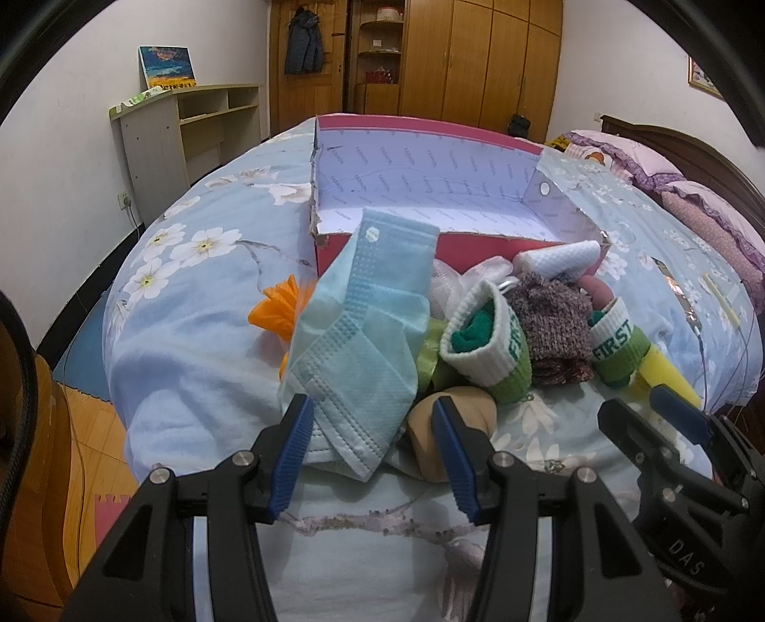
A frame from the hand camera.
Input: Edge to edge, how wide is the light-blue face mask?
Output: About 2.1 inches
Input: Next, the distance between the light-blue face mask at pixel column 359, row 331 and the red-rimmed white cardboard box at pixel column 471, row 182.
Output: About 11.8 inches
